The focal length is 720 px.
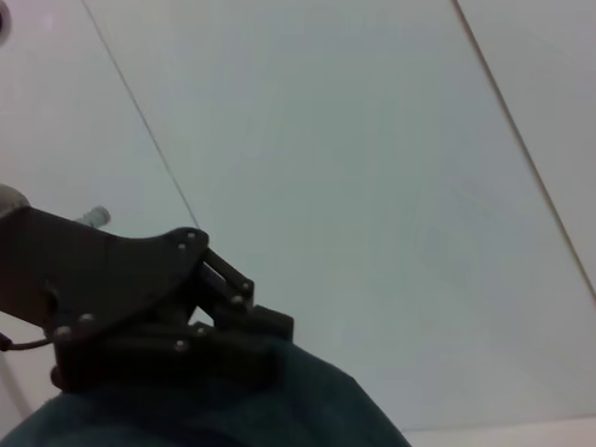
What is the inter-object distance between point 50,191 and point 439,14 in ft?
1.85

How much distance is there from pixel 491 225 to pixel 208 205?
0.29 m

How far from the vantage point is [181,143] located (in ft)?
2.23

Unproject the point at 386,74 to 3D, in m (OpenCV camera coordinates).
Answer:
(0.062, -0.104, 0.512)

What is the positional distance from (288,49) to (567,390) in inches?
12.83

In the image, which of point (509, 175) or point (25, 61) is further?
point (25, 61)

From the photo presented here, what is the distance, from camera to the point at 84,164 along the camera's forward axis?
0.80m

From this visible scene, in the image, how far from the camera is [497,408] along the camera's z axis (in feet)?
1.90

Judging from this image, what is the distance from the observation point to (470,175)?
50.3 cm

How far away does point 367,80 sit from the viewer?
0.52 meters

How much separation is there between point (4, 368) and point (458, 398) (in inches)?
33.68

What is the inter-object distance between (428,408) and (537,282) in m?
0.18

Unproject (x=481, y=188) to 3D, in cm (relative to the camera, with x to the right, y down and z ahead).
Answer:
(12.6, -2.4, 50.2)

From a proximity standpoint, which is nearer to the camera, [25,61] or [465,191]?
[465,191]

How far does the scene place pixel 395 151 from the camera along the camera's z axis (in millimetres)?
533

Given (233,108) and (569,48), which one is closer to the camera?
(569,48)

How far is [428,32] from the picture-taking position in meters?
0.48

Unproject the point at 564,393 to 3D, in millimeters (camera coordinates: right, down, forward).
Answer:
(194, 124, 532)

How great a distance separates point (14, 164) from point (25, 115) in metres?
0.09

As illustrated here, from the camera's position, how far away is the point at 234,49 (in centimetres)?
59.4

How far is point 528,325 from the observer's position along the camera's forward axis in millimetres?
526
